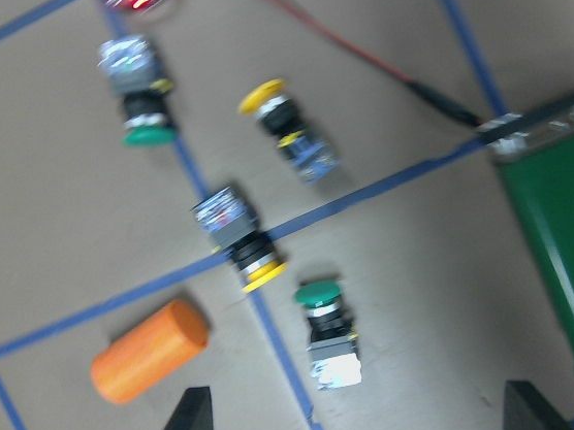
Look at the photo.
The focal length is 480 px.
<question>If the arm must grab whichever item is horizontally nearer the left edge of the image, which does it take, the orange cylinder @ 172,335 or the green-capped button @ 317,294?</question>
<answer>the orange cylinder</answer>
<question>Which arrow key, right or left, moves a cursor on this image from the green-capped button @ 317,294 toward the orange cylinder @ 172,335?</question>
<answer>left</answer>
